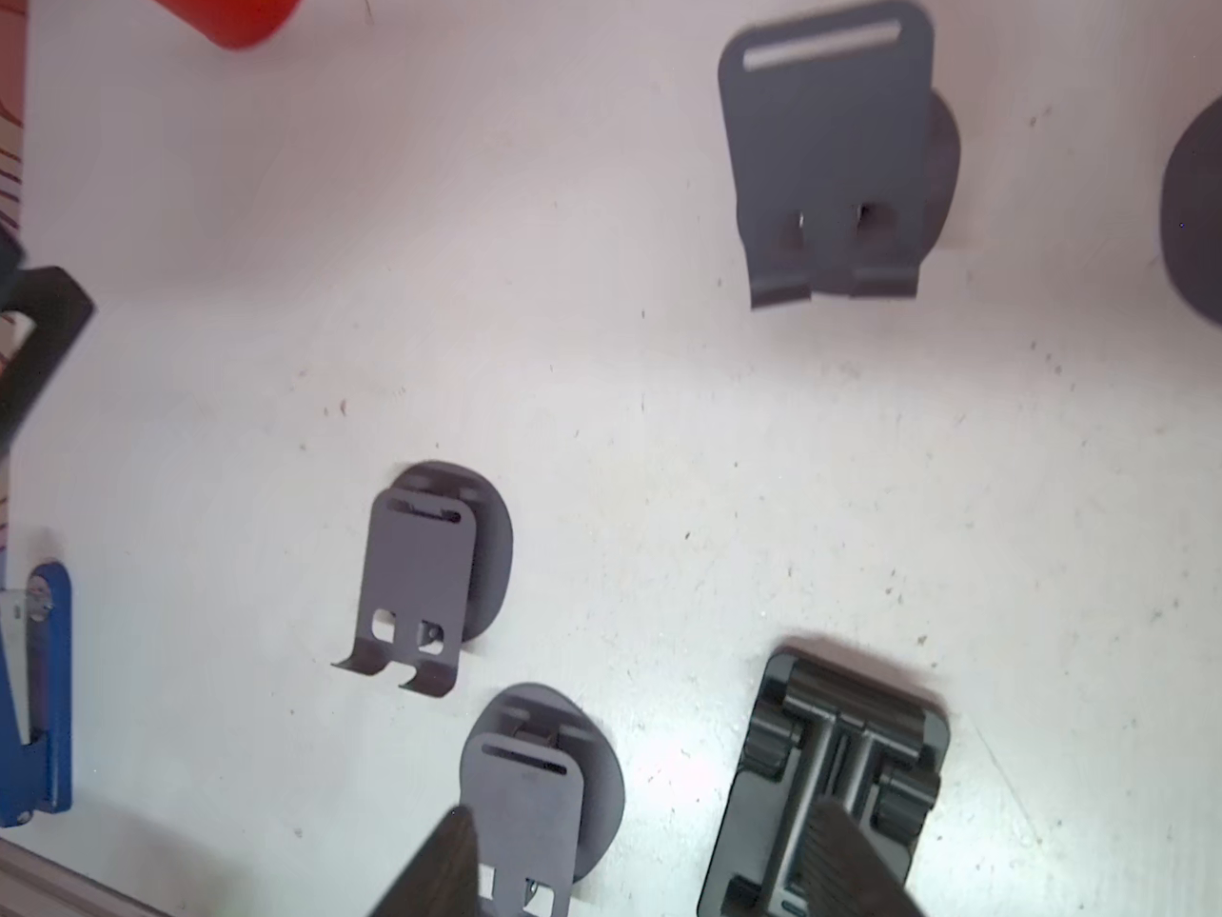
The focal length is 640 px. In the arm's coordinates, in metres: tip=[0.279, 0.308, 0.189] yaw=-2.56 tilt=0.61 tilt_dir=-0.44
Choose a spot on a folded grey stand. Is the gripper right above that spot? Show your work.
Folded grey stand: at (539, 796)
Spot straight below the gripper: (804, 628)
Error right in the image: about -0.112 m
Error up in the image: about -0.072 m
Image right, in the arm's axes = (cos(yaw), sin(yaw)) = (cos(-2.56), sin(-2.56)) = (-0.836, -0.549)
Image up, in the arm's axes = (-sin(yaw), cos(yaw)) = (0.549, -0.836)
Move = error right * image right + error up * image up = -0.112 * (-0.836, -0.549) + (-0.072) * (0.549, -0.836) = (0.054, 0.122) m
Target = tip + move = (0.279, 0.308) + (0.054, 0.122) = (0.333, 0.430) m
Length of the move = sqrt(0.054^2 + 0.122^2) = 0.133 m
Lined up (within 0.02 m)? 0.133 >= 0.02, so no
